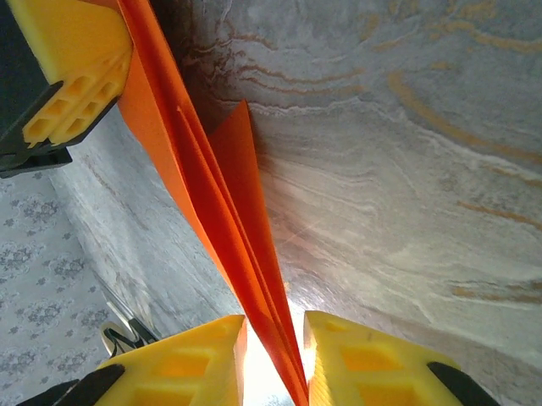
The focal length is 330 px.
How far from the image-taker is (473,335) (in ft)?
0.25

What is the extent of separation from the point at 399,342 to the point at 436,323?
0.061 ft

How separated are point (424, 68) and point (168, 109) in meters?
0.08

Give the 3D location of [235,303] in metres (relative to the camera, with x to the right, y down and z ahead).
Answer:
(-0.020, 0.053, 0.175)

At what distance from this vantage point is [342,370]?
0.06m

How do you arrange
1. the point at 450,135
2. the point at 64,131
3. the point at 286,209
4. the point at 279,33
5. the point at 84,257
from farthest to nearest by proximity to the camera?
1. the point at 84,257
2. the point at 64,131
3. the point at 286,209
4. the point at 279,33
5. the point at 450,135

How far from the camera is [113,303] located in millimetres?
593

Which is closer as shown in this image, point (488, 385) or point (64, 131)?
point (488, 385)

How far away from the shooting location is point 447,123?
0.06 m

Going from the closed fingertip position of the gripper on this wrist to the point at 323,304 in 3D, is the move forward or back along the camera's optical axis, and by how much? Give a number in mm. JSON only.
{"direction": "forward", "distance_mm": 23}

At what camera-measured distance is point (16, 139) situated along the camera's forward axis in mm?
126

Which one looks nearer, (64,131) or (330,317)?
(330,317)

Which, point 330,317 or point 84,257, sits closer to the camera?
point 330,317

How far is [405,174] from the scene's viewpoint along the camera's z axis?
74 millimetres

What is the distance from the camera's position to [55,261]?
0.58m

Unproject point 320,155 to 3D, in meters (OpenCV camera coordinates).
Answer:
(0.013, -0.013, 0.090)

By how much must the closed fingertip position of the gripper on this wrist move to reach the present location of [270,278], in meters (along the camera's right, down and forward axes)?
(-0.002, -0.012, 0.011)

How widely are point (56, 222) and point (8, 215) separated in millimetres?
69

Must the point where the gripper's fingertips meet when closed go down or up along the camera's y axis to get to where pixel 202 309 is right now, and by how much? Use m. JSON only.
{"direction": "down", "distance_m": 0.035}

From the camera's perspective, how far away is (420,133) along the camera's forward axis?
67 mm

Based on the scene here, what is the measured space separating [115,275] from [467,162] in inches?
18.01

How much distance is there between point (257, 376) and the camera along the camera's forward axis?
0.19 meters

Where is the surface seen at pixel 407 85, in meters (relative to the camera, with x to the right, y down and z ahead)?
(0.027, -0.024, 0.065)

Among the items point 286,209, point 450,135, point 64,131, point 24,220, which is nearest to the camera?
point 450,135

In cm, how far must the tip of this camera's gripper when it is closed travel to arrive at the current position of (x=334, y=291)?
2.6

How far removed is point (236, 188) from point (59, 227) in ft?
1.96

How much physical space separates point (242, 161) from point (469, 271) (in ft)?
0.24
